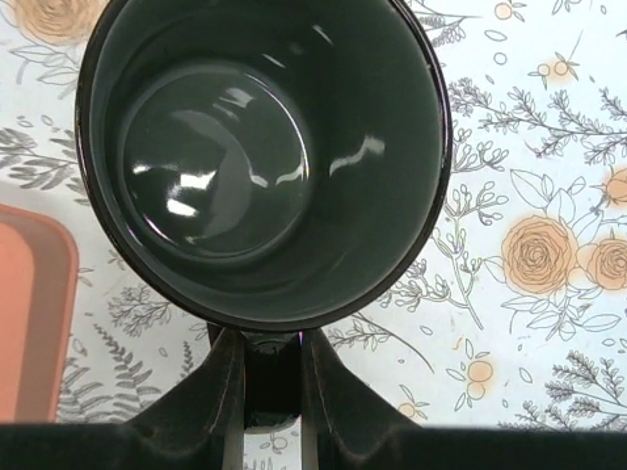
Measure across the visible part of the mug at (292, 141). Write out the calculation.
True size ~ 8.7 cm
Endpoints: (78, 141), (450, 141)
Size in the image = 450 - 78 = 372 px
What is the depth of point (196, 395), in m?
0.09
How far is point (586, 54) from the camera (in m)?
0.25
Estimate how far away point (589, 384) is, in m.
0.26
